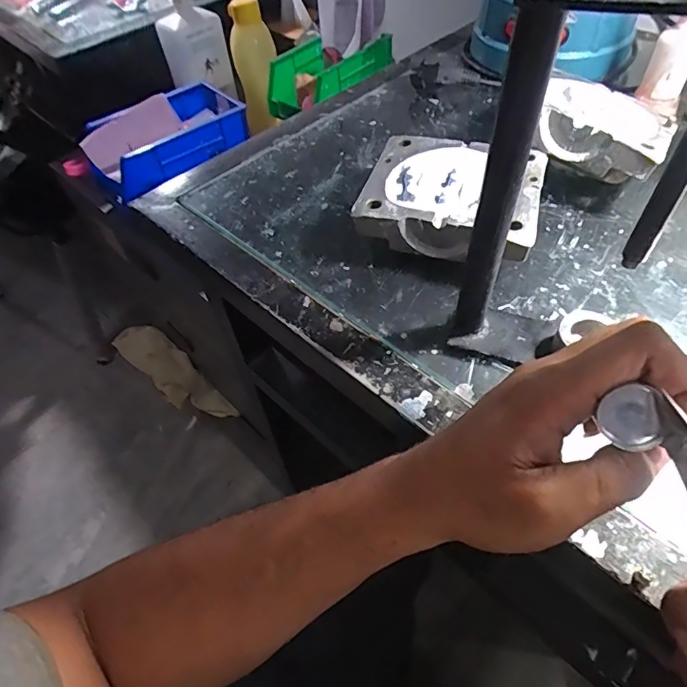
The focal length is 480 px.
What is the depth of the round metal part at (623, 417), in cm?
18.5
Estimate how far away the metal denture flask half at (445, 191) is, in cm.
37.1
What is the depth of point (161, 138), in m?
0.650
